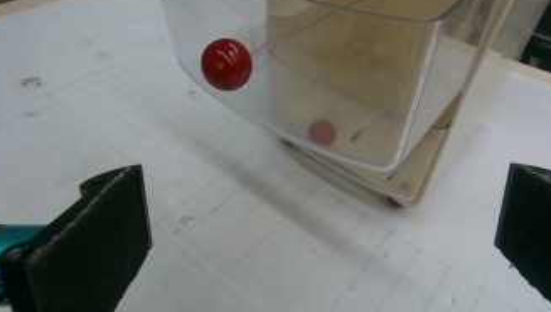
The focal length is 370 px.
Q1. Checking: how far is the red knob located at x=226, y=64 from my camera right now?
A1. About 12.0 cm

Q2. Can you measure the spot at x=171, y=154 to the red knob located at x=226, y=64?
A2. About 17.4 cm

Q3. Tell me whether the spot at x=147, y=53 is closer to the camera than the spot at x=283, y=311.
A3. Nope

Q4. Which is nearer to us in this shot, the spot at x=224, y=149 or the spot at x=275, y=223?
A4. The spot at x=275, y=223

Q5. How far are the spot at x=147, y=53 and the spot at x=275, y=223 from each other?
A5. About 25.8 cm

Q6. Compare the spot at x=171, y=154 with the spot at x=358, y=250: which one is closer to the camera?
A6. The spot at x=358, y=250

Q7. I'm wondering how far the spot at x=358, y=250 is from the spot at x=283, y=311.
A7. About 5.8 cm

